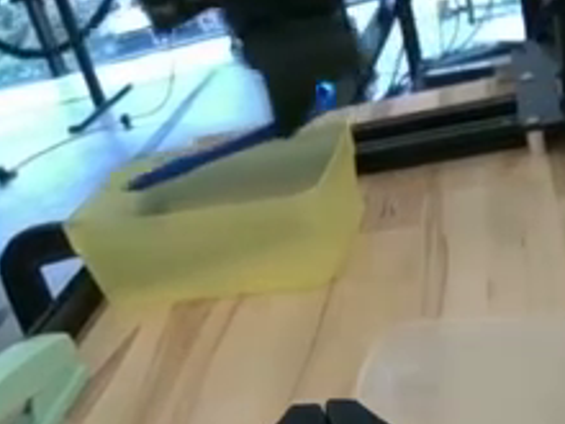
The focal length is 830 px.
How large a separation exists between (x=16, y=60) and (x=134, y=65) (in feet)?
2.224

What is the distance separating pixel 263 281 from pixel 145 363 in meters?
0.094

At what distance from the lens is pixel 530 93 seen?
672 millimetres

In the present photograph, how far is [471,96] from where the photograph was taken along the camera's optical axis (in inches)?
29.47

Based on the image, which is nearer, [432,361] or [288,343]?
[432,361]

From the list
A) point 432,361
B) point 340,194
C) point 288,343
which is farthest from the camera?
point 340,194

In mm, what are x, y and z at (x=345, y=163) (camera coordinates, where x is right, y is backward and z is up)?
(41, -569, 32)

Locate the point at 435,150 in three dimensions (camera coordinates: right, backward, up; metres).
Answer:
(0.118, -0.662, 0.046)

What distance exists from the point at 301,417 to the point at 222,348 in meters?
0.394

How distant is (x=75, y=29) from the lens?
15.028ft

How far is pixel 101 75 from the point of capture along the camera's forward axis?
470.6 cm

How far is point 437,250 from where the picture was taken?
20.88 inches

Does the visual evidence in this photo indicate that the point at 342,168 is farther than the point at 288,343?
Yes

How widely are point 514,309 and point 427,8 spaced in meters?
2.948

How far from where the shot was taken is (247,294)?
540 millimetres

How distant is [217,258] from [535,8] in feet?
0.988

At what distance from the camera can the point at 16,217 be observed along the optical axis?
3510 mm

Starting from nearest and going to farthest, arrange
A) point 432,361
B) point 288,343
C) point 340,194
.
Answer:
1. point 432,361
2. point 288,343
3. point 340,194

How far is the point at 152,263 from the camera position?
55.2 centimetres

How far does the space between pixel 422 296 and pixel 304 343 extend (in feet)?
0.242

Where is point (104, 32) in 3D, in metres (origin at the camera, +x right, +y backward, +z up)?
(-0.993, -4.659, 0.983)

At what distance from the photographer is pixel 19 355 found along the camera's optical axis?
0.452m
